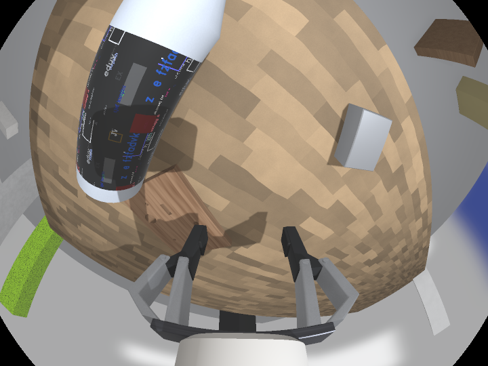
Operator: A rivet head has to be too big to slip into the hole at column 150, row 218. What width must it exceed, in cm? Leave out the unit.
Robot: 1.6
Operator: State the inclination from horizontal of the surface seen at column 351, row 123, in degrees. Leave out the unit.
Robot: 90
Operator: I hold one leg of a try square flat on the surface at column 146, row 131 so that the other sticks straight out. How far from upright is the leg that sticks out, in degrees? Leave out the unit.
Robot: 58
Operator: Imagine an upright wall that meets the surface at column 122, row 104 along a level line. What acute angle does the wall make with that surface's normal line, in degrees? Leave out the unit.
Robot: 24
